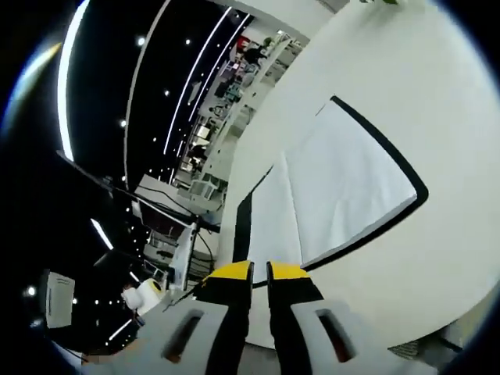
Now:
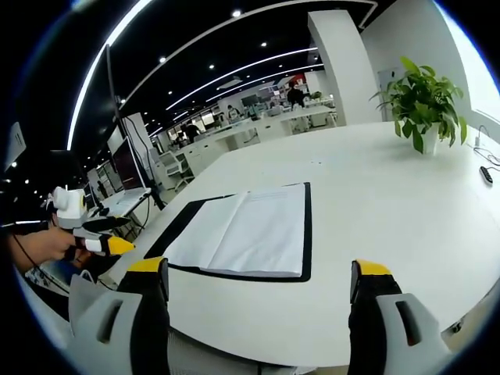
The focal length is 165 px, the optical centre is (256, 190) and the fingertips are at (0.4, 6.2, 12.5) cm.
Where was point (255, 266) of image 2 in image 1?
[359, 224]
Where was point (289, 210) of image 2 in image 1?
[343, 133]
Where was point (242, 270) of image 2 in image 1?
[347, 239]
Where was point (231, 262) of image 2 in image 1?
[328, 239]
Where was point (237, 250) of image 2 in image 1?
[323, 221]
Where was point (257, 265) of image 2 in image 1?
[361, 221]
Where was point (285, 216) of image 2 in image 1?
[346, 142]
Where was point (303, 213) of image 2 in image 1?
[359, 125]
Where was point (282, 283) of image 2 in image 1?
[403, 220]
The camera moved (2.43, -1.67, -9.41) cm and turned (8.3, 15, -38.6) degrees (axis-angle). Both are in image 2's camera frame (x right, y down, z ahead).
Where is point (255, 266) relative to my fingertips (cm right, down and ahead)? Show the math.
Same point in image 1: (359, 224)
Lens distortion: too large to triangulate
Depth ≈ 27.0 cm
Right of the camera ≈ -0.3 cm
Down from the camera ≈ 13.4 cm
From the fingertips = (right, down, depth) - fingertips = (-0.3, 13.4, 27.0) - (0.4, 6.2, 12.5) = (-0.7, 7.2, 14.5) cm
Between the fingers? no
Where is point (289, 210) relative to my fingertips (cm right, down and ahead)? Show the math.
Same point in image 1: (343, 133)
Lens distortion: too large to triangulate
Depth ≈ 38.1 cm
Right of the camera = (x - centre x) · depth / focal length = (289 - 256) · 38.1 / 165 = 7.6 cm
Down from the camera = (y - centre y) · depth / focal length = (210 - 190) · 38.1 / 165 = 4.6 cm
From the fingertips = (right, down, depth) - fingertips = (7.6, 4.6, 38.1) - (0.4, 6.2, 12.5) = (7.2, -1.6, 25.6) cm
Between the fingers? no
